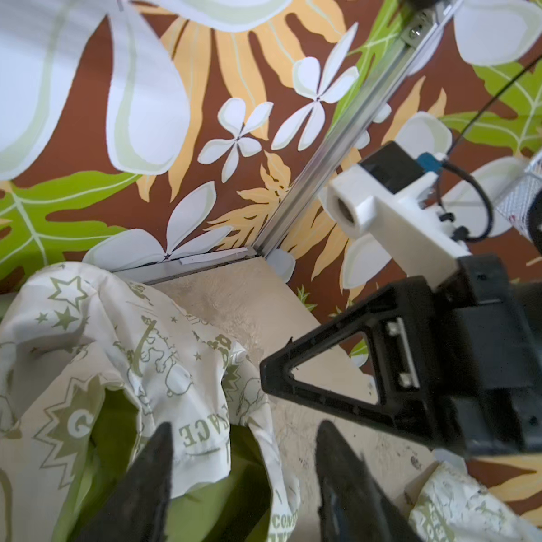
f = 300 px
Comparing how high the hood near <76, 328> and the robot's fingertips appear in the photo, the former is higher.
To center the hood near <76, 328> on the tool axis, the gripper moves 10.6 cm to the left and 3.1 cm down.
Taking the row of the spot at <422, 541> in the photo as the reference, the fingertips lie above it.
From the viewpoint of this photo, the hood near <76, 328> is 19.1 cm away.
